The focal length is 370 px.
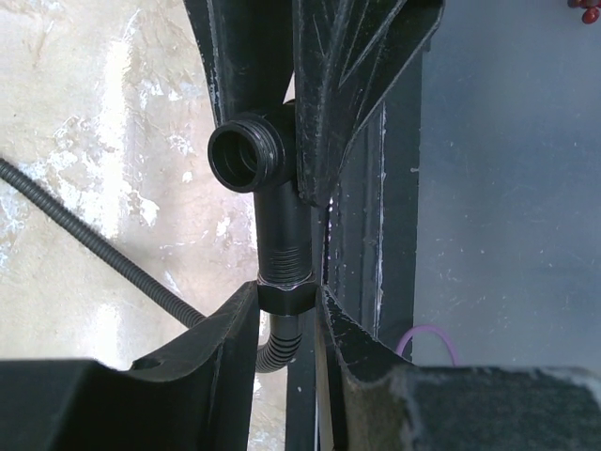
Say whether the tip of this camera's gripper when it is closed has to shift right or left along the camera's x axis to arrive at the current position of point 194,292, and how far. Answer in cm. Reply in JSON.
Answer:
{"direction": "left", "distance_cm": 10.0}

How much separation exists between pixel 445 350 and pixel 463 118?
11.31 inches

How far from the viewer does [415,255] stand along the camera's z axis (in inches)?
16.89

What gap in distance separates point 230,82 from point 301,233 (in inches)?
2.07

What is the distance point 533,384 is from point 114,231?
13.99 inches

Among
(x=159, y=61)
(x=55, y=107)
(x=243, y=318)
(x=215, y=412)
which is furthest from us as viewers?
(x=159, y=61)

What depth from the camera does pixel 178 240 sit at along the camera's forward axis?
34.8 centimetres

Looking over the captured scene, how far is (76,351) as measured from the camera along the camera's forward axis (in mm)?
319

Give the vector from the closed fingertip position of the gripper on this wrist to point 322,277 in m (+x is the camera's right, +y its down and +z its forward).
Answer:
(0.026, 0.029, 0.250)

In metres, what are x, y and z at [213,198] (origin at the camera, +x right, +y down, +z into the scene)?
(-0.091, -0.029, 0.360)

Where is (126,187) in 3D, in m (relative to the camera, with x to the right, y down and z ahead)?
(-0.165, -0.037, 0.333)

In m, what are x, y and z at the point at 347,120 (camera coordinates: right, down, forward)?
(0.013, -0.034, 0.117)

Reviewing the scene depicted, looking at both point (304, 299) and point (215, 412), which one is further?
point (304, 299)

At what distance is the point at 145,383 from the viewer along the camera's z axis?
41mm

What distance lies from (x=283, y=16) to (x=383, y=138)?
31.1 centimetres

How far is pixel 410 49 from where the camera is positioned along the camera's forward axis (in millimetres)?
121

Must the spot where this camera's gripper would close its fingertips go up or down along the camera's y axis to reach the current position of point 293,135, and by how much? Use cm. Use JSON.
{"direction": "up", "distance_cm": 5.2}

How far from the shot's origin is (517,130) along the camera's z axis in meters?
0.484

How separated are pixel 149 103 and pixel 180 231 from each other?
123mm

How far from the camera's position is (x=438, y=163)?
1.444ft

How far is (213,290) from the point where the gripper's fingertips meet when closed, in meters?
0.230

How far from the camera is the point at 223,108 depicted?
0.112 meters

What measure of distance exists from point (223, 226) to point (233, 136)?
0.266 m

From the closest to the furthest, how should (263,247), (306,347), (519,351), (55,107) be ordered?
(263,247) → (55,107) → (306,347) → (519,351)

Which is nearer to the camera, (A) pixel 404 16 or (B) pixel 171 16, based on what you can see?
(A) pixel 404 16

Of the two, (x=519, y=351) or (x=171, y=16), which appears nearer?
(x=171, y=16)

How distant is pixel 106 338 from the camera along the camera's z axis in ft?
1.073
